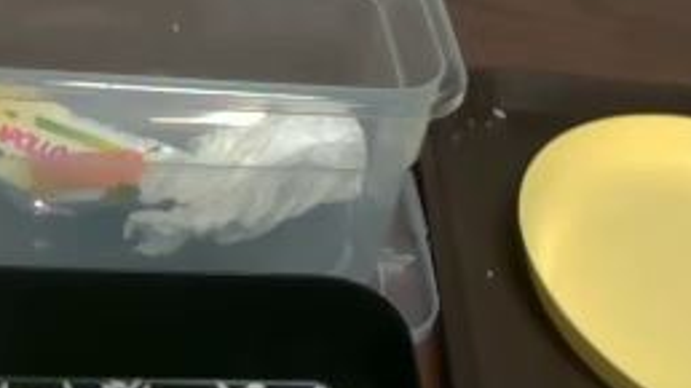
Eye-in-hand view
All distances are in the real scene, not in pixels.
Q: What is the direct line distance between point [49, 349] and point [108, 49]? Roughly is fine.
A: I get 15cm.
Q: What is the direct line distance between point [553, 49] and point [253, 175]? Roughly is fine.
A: Estimated: 27cm.
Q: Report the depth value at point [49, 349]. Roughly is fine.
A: Depth: 27cm.
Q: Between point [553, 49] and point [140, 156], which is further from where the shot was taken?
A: point [553, 49]
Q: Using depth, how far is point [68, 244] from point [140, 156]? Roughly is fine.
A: Around 5cm, point to point.
